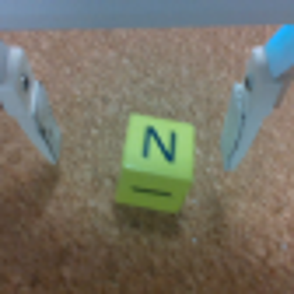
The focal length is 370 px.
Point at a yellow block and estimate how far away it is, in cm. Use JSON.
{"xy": [155, 166], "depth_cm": 16.6}
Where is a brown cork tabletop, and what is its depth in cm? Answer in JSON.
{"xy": [71, 229], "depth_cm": 18.2}
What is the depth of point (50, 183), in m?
0.195
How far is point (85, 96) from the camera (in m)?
0.235
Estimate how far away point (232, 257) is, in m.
0.189
